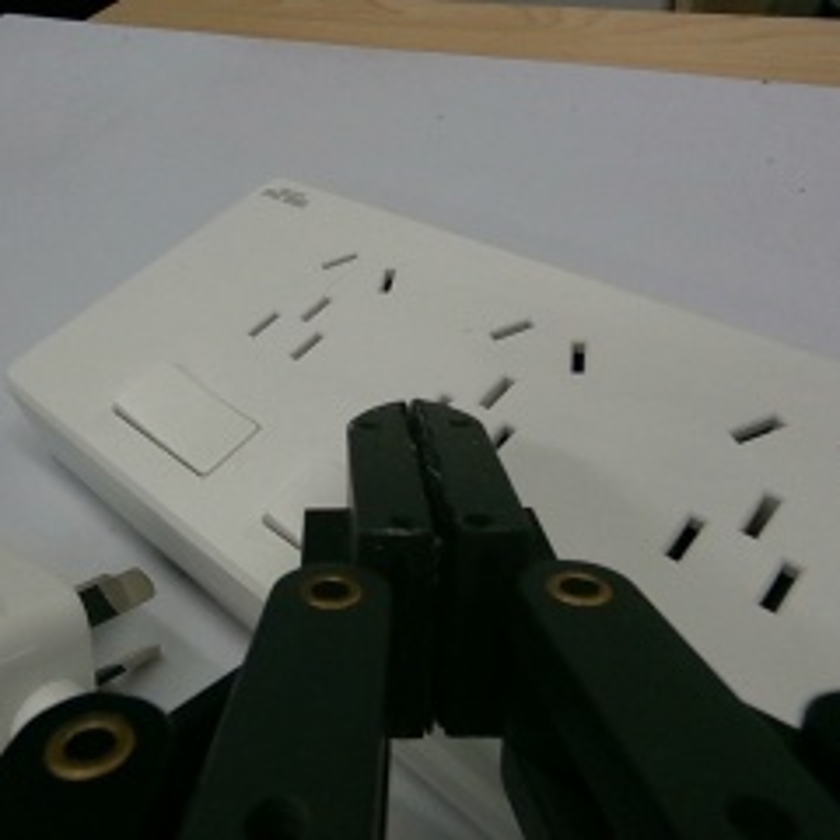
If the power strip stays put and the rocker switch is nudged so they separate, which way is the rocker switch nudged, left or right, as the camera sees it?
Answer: left
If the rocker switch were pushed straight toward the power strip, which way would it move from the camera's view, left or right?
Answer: right
